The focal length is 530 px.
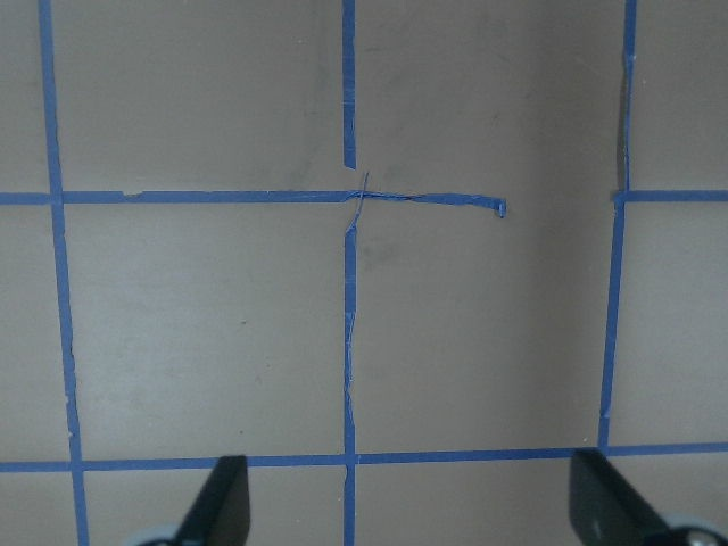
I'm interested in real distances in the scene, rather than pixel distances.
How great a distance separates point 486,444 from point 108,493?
1.155 ft

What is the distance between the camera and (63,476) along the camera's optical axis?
18.84 inches

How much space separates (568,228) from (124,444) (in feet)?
1.453

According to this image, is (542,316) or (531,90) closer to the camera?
(531,90)

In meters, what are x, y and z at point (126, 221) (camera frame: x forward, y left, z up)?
(0.447, 0.202, 0.046)

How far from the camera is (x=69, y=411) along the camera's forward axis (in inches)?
18.48

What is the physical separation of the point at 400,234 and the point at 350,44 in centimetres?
16.3

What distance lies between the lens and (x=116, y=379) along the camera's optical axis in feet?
1.534

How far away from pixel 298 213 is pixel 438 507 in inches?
12.09

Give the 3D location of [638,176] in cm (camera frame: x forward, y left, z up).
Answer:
(46.4, -24.1, 8.6)

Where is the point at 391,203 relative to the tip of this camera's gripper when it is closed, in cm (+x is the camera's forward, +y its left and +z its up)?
(29.6, -1.1, 12.0)

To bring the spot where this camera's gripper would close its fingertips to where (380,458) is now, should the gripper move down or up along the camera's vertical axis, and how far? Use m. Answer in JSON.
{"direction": "down", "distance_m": 0.114}

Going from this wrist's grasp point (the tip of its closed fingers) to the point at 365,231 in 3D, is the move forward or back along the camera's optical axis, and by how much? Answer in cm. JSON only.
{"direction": "forward", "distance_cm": 29.9}

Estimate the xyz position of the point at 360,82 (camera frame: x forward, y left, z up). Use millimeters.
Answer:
(440, 5, 160)

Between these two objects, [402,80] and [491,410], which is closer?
[402,80]

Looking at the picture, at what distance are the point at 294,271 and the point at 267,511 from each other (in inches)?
9.02

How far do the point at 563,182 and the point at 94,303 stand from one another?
0.421m

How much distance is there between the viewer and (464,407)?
48.9 centimetres

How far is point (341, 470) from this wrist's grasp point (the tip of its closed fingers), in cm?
35.6

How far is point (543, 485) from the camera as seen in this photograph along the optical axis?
1.657 feet

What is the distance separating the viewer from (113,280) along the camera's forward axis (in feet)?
1.490

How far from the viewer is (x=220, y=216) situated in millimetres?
451

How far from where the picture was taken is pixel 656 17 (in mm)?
444

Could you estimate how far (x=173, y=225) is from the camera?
45.0 cm

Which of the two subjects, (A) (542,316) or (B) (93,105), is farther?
(A) (542,316)
